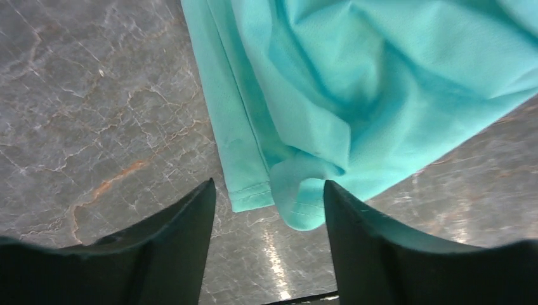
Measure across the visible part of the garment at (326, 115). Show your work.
True size ≈ 18.6 cm
Edges: (210, 115), (504, 115)
Apparent size = 504 - 210 = 294 px
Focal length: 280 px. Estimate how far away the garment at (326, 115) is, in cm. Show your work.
Distance from the camera = focal length × true size / apparent size = 280 × 18.6 / 294 = 17.7 cm
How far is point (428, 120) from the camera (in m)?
0.162
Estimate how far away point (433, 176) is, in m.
0.206
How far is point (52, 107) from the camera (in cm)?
17.8
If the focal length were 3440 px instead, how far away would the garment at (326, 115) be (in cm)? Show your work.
Distance from the camera = focal length × true size / apparent size = 3440 × 18.6 / 294 = 217.6 cm
